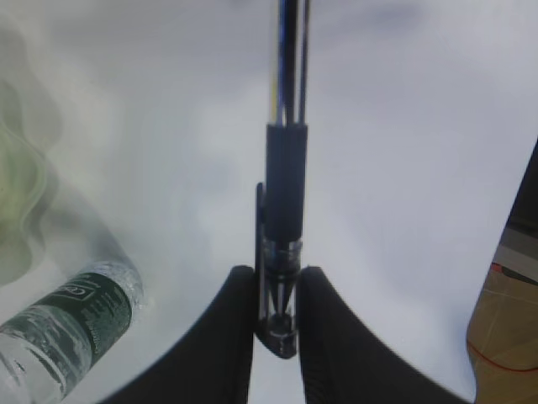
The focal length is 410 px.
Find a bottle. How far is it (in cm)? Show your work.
Pixel: (56, 338)
Edges: (42, 298), (90, 368)
Size in pixels = sqrt((90 - 42)**2 + (368 - 298)**2) = 85 px
Actual size ~ 5.6 cm
Distance = focal length * actual size / size in pixels = 410 * 5.6 / 85 = 27.0 cm
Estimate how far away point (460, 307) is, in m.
0.314
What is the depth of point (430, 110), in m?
0.286
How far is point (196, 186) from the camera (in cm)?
32.4
